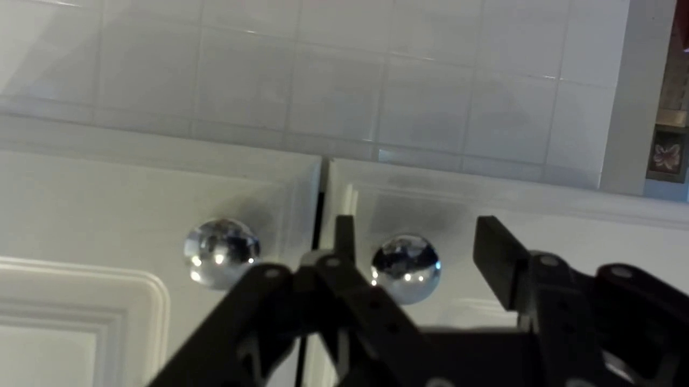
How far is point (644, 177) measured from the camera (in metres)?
0.535

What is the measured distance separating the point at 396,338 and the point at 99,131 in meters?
0.161

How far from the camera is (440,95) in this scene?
0.497 meters

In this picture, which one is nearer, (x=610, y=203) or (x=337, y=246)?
(x=337, y=246)

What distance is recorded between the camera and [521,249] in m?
0.134

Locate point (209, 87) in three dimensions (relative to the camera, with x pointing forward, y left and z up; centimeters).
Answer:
(47.4, 16.5, 12.9)

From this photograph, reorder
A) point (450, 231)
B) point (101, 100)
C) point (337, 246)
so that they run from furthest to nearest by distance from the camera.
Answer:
point (101, 100) → point (450, 231) → point (337, 246)

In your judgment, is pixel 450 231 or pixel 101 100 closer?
pixel 450 231

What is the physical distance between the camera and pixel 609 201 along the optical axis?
0.623 feet

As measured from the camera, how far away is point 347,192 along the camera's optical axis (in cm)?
17.3

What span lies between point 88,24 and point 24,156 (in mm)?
379

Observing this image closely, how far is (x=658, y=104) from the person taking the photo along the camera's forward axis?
52.3cm

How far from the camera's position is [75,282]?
0.572ft

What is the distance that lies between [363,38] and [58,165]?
0.389 meters

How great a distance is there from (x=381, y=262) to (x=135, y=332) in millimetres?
116

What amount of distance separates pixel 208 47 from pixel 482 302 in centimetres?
42.8

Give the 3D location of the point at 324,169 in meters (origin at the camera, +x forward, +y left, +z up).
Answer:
(0.185, 0.010, 0.012)

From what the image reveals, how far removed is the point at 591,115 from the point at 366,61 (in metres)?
0.303

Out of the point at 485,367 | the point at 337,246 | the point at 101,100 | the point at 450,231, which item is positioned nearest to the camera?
the point at 485,367

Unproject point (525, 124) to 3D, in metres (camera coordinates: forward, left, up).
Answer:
(0.510, -0.232, 0.090)

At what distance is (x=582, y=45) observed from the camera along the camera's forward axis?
50.5 cm

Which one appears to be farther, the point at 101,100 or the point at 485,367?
the point at 101,100

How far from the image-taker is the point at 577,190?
0.194m
